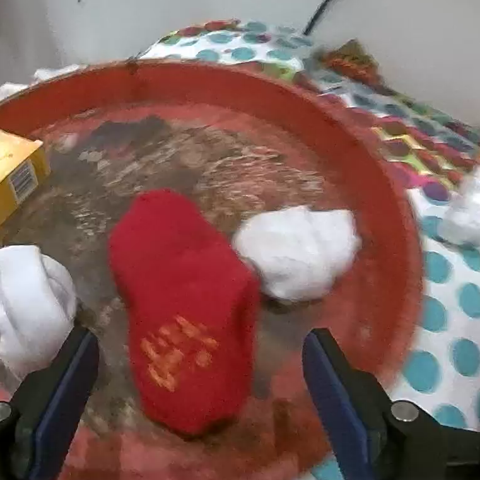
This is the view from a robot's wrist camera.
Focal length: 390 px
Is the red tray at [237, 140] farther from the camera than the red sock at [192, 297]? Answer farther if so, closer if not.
Farther
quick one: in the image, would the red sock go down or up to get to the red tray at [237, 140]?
Up
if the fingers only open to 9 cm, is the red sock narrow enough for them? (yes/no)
Yes
